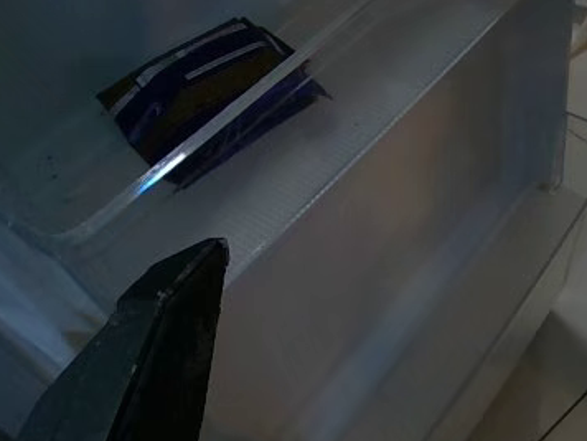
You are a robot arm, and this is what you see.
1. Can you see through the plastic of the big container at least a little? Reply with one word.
Yes
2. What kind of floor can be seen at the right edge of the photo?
It is a pale tiled floor with dark lines between the tiles.
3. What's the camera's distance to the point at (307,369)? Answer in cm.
47
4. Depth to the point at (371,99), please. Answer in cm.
25
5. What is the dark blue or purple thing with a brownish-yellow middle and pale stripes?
A packet
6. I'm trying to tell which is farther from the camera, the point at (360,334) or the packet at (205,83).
point at (360,334)
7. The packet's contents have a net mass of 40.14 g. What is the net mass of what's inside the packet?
The packet's contents have a net mass of 40.14 g.
